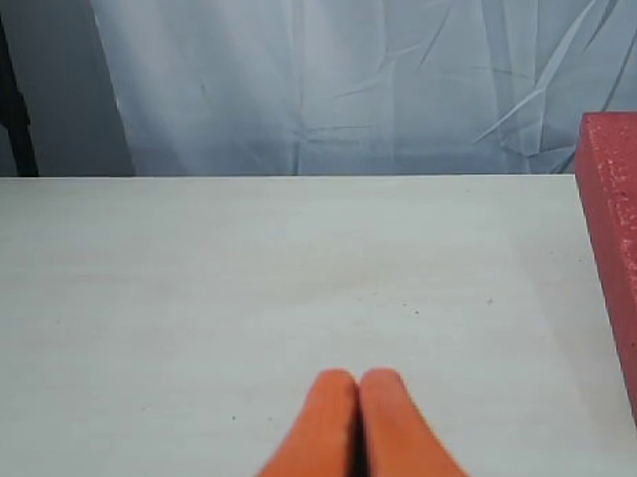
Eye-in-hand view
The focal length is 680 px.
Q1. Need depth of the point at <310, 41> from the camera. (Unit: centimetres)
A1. 69.4 cm from the camera.

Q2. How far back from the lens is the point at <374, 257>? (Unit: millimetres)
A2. 546 mm, roughly.

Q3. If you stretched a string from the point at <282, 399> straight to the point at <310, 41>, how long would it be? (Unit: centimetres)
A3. The distance is about 41.6 cm.

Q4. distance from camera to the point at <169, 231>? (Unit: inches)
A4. It's roughly 24.0 in from the lens.

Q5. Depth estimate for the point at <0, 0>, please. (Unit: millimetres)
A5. Close to 715 mm.

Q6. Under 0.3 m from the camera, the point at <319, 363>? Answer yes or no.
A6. No.

